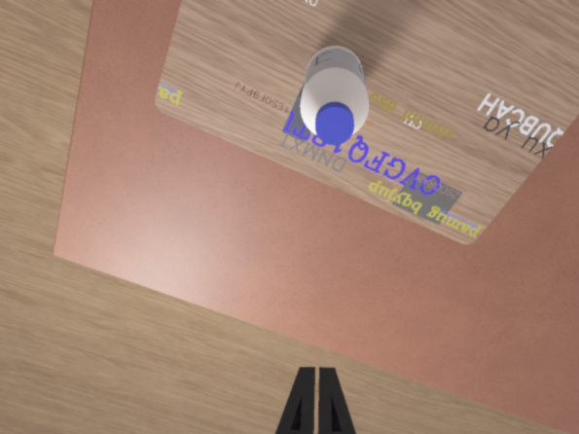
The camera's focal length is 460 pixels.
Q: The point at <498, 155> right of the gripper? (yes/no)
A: yes
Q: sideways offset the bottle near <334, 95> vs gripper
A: 0.9 centimeters right
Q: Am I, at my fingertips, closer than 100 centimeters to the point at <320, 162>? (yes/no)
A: yes
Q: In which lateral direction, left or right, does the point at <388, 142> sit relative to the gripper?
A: right
